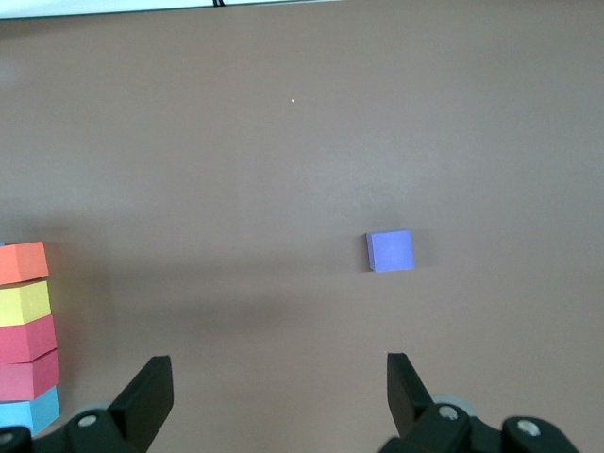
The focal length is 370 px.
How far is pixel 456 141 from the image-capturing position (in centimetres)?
60.6

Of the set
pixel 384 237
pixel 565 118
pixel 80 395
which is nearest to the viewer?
pixel 384 237

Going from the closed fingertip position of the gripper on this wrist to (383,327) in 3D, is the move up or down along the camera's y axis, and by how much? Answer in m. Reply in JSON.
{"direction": "down", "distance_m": 0.111}

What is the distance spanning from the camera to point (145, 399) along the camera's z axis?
0.123 m

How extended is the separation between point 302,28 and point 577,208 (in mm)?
548

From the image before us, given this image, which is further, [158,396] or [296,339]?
[296,339]

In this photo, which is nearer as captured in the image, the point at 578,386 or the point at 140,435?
the point at 140,435

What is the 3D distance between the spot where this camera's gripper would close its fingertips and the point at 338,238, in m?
0.462

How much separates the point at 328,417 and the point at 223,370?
7.93 inches

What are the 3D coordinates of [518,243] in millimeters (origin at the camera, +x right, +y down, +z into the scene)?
(360, 25, 610)

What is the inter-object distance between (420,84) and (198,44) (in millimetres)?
378

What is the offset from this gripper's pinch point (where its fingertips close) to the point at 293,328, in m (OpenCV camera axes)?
(-0.007, 0.114, 0.463)

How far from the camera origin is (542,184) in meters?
0.605

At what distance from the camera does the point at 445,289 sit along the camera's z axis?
0.617 metres

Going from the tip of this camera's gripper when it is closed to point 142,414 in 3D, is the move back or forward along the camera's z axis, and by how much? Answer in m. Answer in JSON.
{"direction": "back", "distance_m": 0.043}

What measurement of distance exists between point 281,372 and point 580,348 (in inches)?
20.11

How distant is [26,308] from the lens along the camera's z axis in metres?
0.586

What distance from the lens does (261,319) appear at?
62.8 cm

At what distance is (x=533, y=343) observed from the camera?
61.6 centimetres

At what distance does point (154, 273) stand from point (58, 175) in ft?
0.782

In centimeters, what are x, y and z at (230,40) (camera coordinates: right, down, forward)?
(-12.4, -31.6, 61.0)

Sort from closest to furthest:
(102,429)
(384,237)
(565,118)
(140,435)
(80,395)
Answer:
(102,429) < (140,435) < (384,237) < (565,118) < (80,395)

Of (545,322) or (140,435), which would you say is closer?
(140,435)

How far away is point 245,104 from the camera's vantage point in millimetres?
613

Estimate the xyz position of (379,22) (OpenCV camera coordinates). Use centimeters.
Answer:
(12.5, -34.2, 60.2)

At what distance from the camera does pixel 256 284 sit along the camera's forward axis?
625mm

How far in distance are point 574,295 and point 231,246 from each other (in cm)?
58.6
